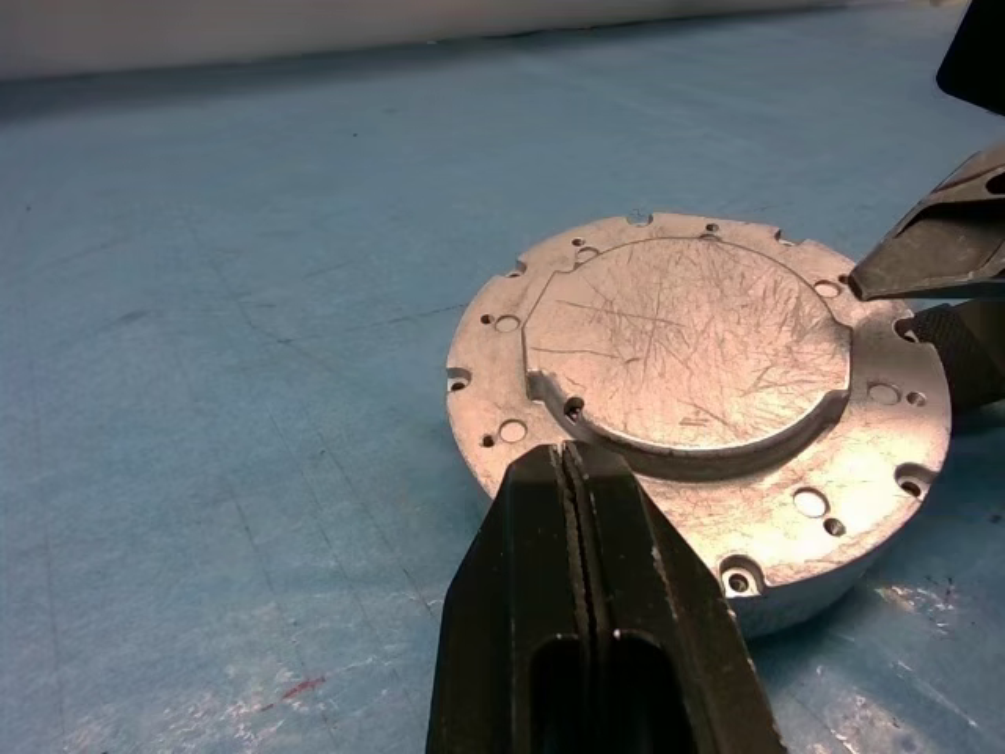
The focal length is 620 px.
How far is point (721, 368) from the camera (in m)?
0.118
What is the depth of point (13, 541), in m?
0.142
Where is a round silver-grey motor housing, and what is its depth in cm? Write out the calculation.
Position in the image: (702, 346)
Opposite edges: (491, 280), (915, 510)
Apparent size = √((915 − 491)² + (510 − 280)²) = 482 px
Physical size ≈ 9.7 cm
Distance from the camera = focal length × physical size / apparent size = 620 × 9.7 / 482 = 12.5 cm
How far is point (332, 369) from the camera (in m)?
0.190
